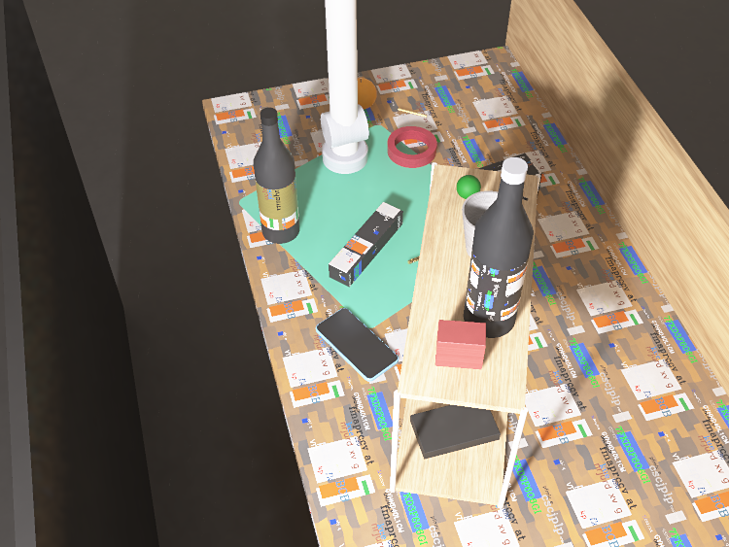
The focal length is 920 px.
Depth to the ball at (468,186), please.
a. 3.69 m
b. 1.47 m
c. 0.92 m
d. 2.32 m
b. 1.47 m

In this picture, how far from the camera is the block at (461,344)?
a. 0.88 m
b. 1.75 m
c. 1.24 m
c. 1.24 m

Depth-wise, the box at (365,244) or point (224,119): which comes first?
a. the box at (365,244)
b. point (224,119)
a. the box at (365,244)

Which would the camera see as farther away: point (424,331) or point (353,74)?
a. point (353,74)
b. point (424,331)
a. point (353,74)

Find the distance between point (349,420) and the camera.
a. 0.34 m
b. 3.38 m
c. 0.73 m
d. 1.56 m
d. 1.56 m

Tell me the distance from the viewpoint to point (582,193).
a. 1.91 m
b. 3.90 m
c. 7.98 m
d. 0.93 m
a. 1.91 m

